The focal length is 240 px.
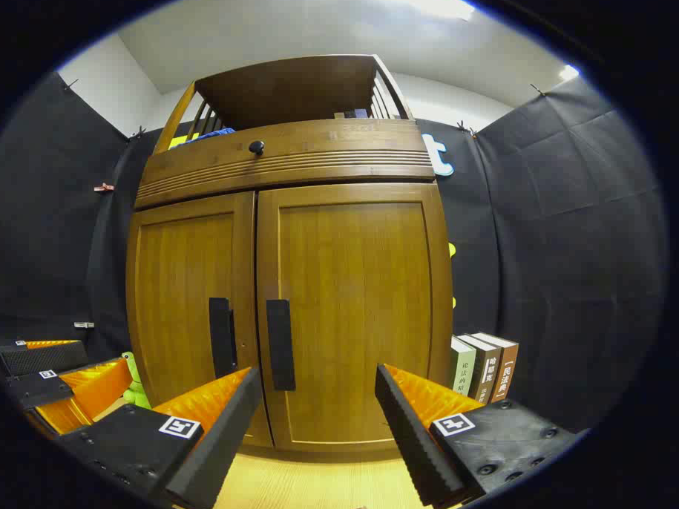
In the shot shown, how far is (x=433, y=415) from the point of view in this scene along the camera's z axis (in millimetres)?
76

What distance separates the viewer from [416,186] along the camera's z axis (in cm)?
34.3

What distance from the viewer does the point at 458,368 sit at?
1.283ft

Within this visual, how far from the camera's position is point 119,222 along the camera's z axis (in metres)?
0.747

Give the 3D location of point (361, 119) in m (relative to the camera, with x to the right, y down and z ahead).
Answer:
(0.048, -0.285, 0.379)

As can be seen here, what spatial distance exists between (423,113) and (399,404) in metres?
1.662

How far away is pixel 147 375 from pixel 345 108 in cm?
109.6

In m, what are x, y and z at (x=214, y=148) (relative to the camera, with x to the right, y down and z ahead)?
(-0.231, -0.235, 0.367)

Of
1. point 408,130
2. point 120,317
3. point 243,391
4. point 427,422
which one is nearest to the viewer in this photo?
point 427,422

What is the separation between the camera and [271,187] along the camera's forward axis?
0.355m

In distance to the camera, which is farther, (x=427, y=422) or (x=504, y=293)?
(x=504, y=293)

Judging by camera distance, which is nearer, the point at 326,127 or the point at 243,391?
the point at 243,391

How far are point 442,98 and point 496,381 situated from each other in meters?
1.885

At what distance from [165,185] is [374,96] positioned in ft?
2.371

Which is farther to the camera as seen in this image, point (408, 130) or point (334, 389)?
point (408, 130)

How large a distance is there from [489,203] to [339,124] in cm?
100.0

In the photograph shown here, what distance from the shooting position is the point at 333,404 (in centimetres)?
29.4

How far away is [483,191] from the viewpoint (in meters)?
1.032

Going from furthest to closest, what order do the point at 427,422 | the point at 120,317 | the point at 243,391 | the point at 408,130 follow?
1. the point at 120,317
2. the point at 408,130
3. the point at 243,391
4. the point at 427,422

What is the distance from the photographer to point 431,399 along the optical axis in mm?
91

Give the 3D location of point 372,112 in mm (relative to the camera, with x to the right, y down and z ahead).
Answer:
(129, -568, 698)

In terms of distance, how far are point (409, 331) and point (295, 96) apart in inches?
34.72

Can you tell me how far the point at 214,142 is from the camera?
37.0cm
